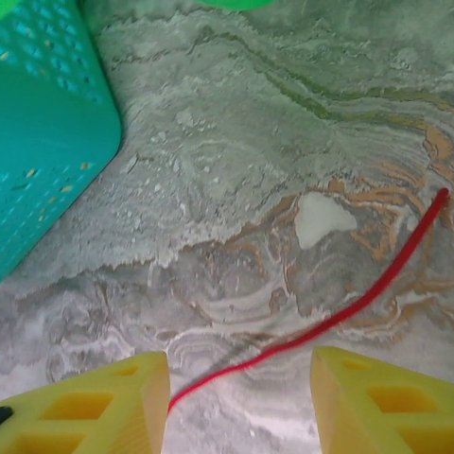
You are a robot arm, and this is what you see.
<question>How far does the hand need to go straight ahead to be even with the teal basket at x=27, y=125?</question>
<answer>6.2 centimeters</answer>
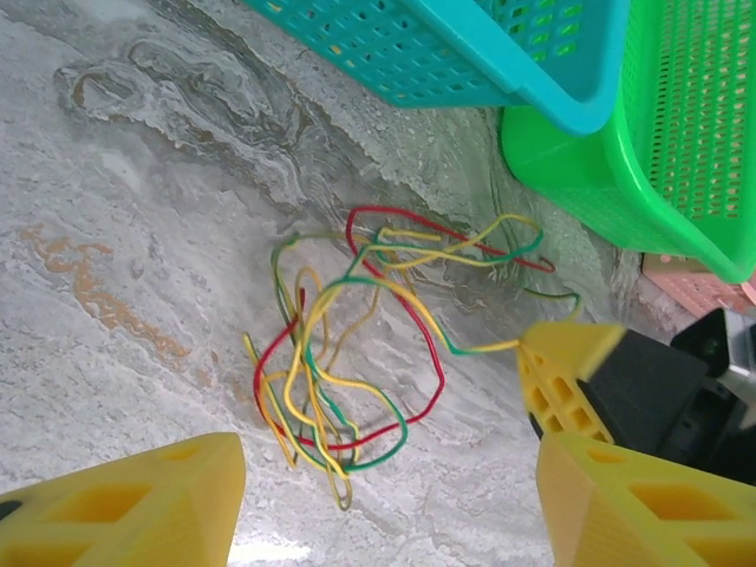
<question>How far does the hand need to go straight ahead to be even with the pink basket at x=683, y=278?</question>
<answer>32.2 centimeters</answer>
